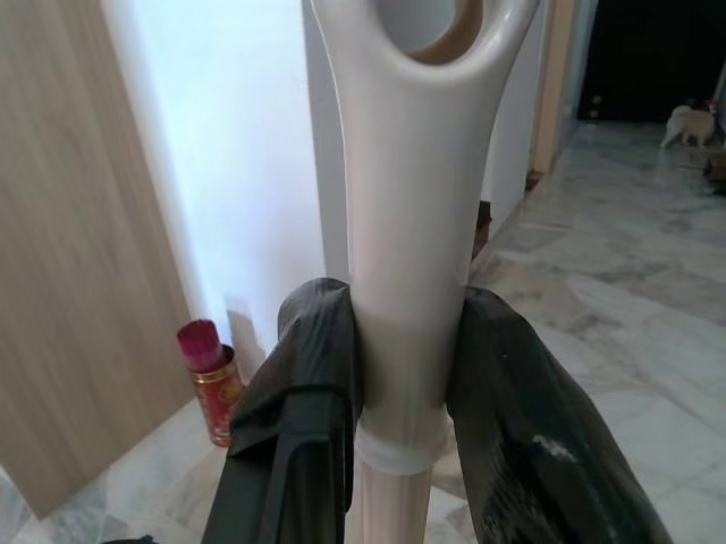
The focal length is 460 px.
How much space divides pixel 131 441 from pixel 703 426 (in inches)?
51.29

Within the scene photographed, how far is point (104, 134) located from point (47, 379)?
18.88 inches

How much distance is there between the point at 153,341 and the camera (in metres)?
1.07

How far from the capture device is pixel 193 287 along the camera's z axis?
106.6 cm

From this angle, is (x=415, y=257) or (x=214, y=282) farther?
(x=214, y=282)

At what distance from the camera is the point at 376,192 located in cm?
6.8

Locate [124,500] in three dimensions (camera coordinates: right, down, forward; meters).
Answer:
(-0.498, 0.472, 0.959)

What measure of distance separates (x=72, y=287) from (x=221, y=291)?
0.909ft

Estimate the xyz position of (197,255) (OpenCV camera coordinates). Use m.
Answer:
(-0.359, -0.036, 0.993)

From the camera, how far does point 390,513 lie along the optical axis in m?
0.12

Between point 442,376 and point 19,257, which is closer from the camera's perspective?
point 442,376

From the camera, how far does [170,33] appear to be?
76.8cm

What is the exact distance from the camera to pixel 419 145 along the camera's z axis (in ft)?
0.21

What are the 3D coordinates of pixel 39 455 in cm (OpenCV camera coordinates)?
(-63.6, 35.7, 90.7)

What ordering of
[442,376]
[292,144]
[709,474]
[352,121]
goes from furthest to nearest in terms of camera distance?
[709,474]
[292,144]
[442,376]
[352,121]

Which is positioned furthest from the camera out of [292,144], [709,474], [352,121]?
[709,474]

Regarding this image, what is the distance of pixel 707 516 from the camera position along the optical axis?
0.84 meters

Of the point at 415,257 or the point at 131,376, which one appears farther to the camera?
the point at 131,376

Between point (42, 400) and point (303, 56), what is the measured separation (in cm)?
80.1

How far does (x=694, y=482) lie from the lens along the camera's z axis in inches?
35.74

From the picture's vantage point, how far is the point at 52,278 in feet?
2.81

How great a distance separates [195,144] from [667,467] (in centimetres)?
111.7

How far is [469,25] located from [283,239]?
779 mm
